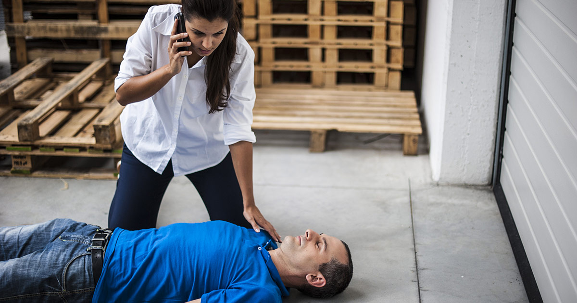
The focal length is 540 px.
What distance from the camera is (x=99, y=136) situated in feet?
15.2

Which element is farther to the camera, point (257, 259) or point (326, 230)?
point (326, 230)

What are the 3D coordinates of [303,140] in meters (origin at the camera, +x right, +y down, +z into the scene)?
(0.16, -0.12, 5.79)

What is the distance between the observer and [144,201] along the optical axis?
11.3ft

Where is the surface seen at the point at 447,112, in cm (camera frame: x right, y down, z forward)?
(132, -32, 450)

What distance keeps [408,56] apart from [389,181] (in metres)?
3.05

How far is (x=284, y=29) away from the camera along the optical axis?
6488 millimetres

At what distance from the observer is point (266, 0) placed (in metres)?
5.98

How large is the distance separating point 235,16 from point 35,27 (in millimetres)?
3984

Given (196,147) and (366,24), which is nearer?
(196,147)

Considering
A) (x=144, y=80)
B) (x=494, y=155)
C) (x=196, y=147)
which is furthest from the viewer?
(x=494, y=155)

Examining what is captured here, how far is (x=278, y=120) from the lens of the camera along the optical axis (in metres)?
5.45

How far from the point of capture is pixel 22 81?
18.5ft

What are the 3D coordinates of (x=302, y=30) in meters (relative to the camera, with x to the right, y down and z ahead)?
(0.17, -1.48, 6.64)

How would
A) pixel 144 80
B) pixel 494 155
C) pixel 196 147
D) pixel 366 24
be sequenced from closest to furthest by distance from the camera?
pixel 144 80
pixel 196 147
pixel 494 155
pixel 366 24

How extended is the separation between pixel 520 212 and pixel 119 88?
2.74m

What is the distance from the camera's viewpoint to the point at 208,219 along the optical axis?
4.19 m

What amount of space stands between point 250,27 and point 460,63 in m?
2.60

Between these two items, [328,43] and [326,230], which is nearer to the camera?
[326,230]

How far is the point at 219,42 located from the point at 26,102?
142 inches

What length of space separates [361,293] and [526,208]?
4.19ft

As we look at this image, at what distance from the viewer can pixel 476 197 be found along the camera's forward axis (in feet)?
14.7

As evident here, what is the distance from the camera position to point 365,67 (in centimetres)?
620
